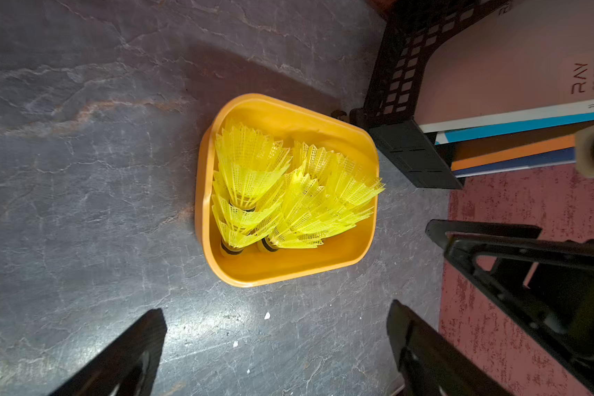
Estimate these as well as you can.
fingertip-to-box at column 272, row 277 lateral offset: 5 mm to the left
gripper advance to level with the box at column 272, row 277: 102 mm
